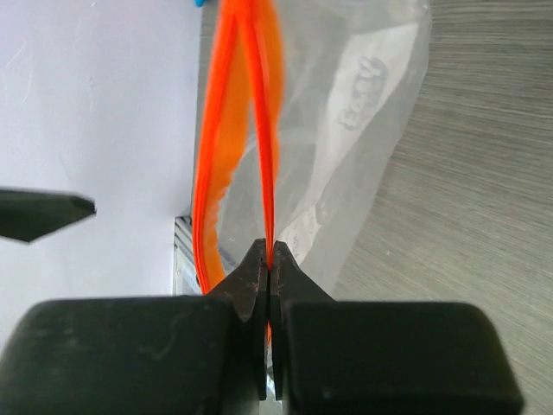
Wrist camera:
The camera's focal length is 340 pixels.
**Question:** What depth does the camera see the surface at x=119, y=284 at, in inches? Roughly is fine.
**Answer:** It's 31 in away.

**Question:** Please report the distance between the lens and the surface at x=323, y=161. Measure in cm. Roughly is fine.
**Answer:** 41 cm.

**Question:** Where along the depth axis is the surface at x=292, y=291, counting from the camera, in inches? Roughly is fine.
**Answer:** It's 3 in away.

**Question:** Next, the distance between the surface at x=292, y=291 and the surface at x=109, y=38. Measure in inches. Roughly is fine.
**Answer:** Around 26 in.

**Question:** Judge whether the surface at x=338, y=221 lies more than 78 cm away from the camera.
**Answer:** No

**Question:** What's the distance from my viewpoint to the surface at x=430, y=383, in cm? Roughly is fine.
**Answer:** 3 cm or so.

